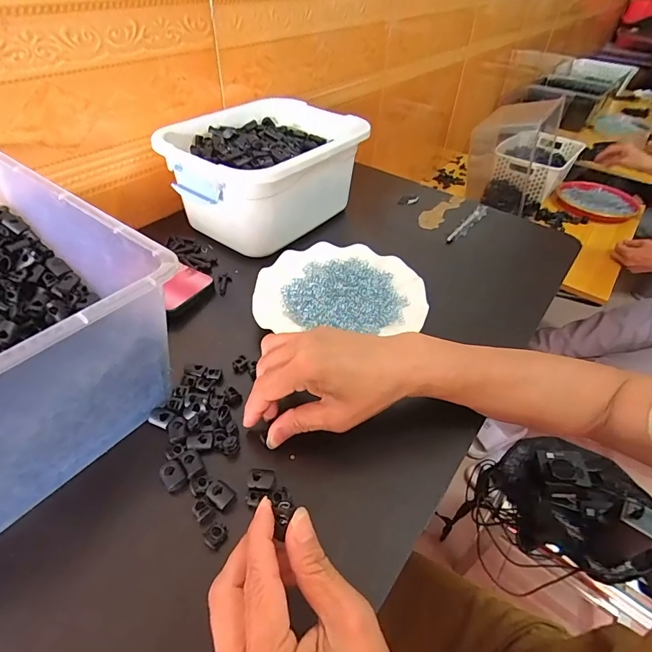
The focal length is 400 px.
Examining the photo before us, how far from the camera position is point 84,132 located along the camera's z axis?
45.1cm

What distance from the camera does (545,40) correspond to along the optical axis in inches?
67.80

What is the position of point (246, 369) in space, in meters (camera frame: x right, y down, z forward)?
(-0.077, 0.042, 0.392)

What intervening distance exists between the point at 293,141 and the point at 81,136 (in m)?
0.258

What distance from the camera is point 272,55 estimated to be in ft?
1.994

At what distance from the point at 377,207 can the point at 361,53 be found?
1.114 feet

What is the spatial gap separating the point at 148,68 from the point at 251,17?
6.96 inches

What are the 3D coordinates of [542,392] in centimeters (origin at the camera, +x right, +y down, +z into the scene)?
(18.0, 5.5, 33.5)

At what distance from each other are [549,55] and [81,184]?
2184 mm

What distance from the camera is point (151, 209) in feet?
1.800

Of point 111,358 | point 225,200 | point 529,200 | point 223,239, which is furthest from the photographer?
point 529,200

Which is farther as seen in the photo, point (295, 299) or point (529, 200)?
point (529, 200)

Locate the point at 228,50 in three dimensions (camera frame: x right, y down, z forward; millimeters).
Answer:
(-131, -373, 545)

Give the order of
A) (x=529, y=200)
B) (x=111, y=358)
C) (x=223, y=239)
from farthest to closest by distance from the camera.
(x=529, y=200) → (x=223, y=239) → (x=111, y=358)

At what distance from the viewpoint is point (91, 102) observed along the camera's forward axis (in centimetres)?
44.5

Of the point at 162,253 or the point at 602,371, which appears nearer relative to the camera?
the point at 162,253

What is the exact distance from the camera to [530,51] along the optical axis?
1740mm

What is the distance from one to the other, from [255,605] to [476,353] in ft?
0.817

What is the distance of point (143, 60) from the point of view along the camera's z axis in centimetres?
46.8

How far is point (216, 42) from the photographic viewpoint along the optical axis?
52.8 cm

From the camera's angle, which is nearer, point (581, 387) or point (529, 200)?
point (581, 387)

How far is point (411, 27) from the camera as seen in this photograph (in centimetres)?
84.1

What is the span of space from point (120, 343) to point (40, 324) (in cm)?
14.4
